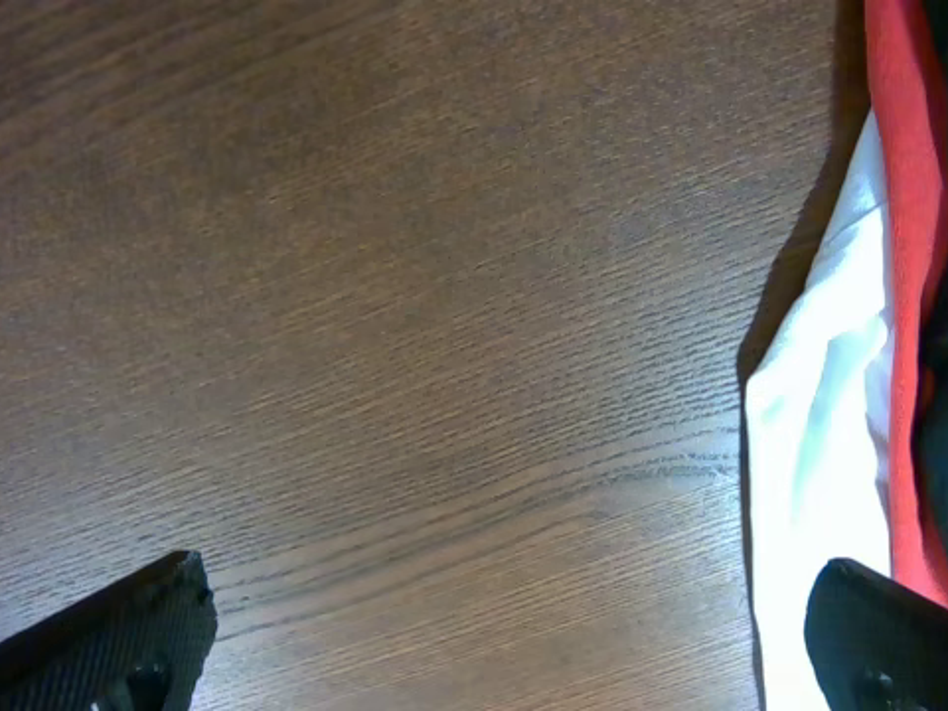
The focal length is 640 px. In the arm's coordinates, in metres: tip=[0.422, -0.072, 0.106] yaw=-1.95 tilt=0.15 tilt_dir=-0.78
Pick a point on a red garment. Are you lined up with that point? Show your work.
Red garment: pixel (903, 68)
Where the gripper would land: (490, 353)
Error right in the image ≈ 0.114 m
Error up in the image ≈ 0.085 m
Image right, in the arm's axes = (cos(yaw), sin(yaw)) = (cos(-1.95), sin(-1.95)) = (-0.370, -0.929)
Image up, in the arm's axes = (-sin(yaw), cos(yaw)) = (0.929, -0.370)
Move = error right × image right + error up × image up = 0.114 × (-0.370, -0.929) + 0.085 × (0.929, -0.370) = (0.037, -0.137) m
Target = tip + move = (0.422, -0.072) + (0.037, -0.137) = (0.459, -0.209) m
Length of the move = √(0.037² + (-0.137)²) = 0.142 m
Lined up (within 0.02 m)? 0.142 ≥ 0.02, so no
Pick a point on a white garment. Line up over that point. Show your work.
White garment: pixel (816, 395)
Where the gripper would land: (490, 353)
Error right in the image ≈ 0.110 m
Error up in the image ≈ -0.016 m
Image right, in the arm's axes = (cos(yaw), sin(yaw)) = (cos(-1.95), sin(-1.95)) = (-0.370, -0.929)
Image up, in the arm's axes = (-sin(yaw), cos(yaw)) = (0.929, -0.370)
Move = error right × image right + error up × image up = 0.110 × (-0.370, -0.929) + (-0.016) × (0.929, -0.370) = (-0.056, -0.096) m
Target = tip + move = (0.422, -0.072) + (-0.056, -0.096) = (0.366, -0.168) m
Length of the move = √((-0.056)² + (-0.096)²) = 0.111 m
Lined up already (within 0.02 m)? 0.111 ≥ 0.02, so no
